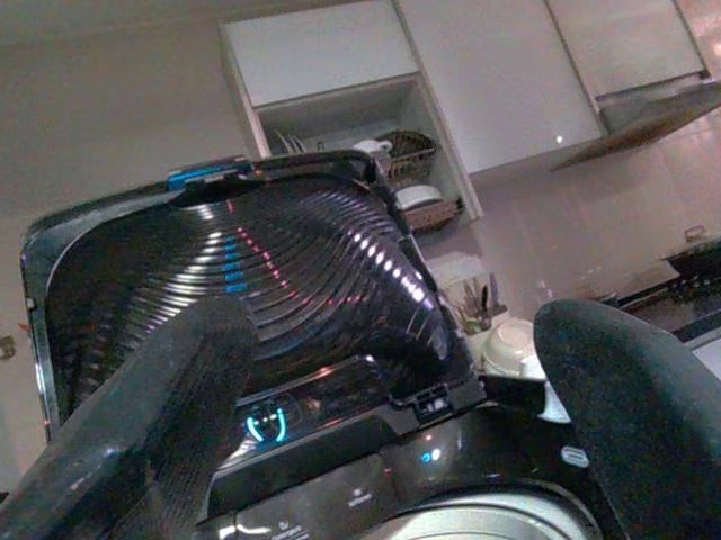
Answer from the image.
As for point [147, 291] and point [398, 231], the farther away is point [398, 231].
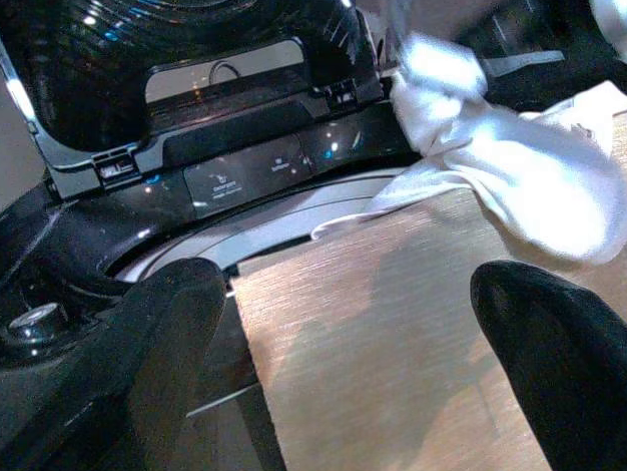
As for point [361, 260] and point [526, 347], the farther away is point [361, 260].
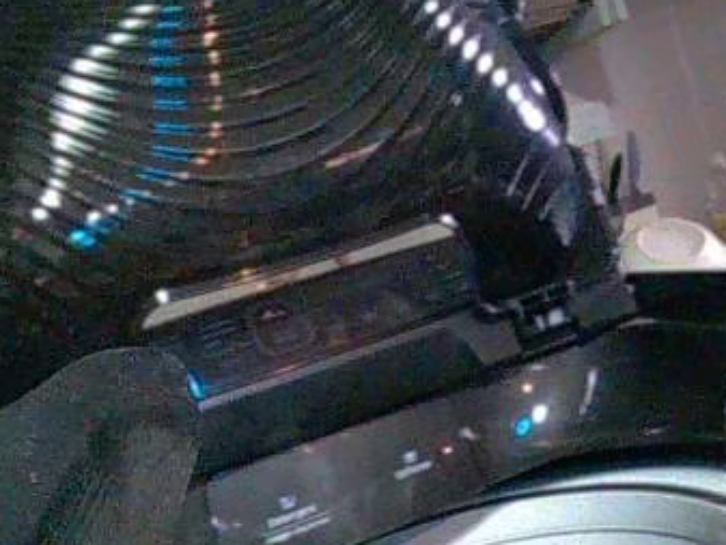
As for point [156, 35] and point [548, 477], the farther away is point [548, 477].
